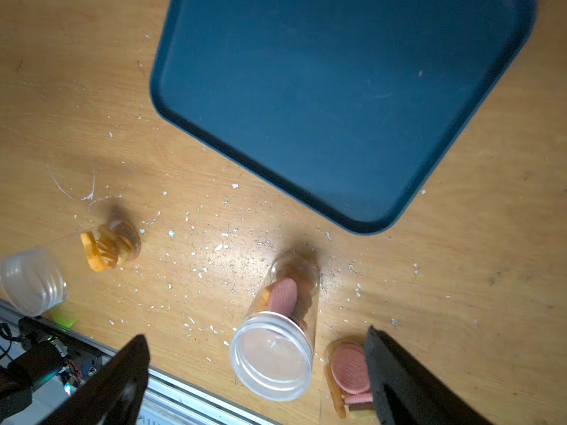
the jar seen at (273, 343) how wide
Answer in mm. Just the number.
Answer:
62
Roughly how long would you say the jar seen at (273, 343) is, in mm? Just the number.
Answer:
137
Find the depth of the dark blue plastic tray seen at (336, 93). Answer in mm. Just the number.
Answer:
235
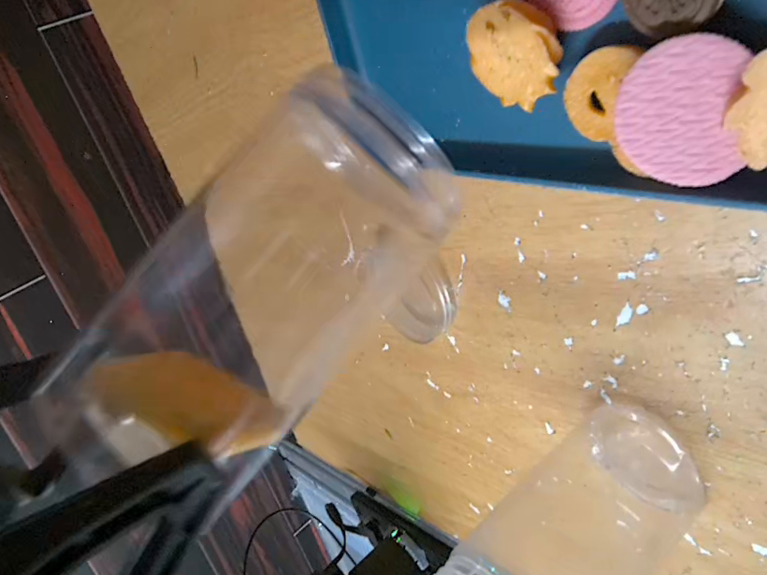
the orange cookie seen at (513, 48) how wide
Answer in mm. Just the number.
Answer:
39
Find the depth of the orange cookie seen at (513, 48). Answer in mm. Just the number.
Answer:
232
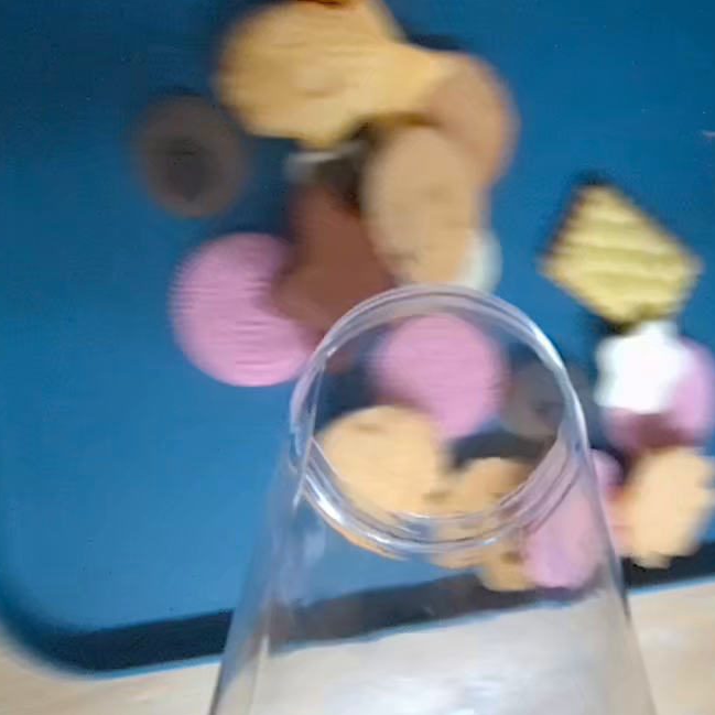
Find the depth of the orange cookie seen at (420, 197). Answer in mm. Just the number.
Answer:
222
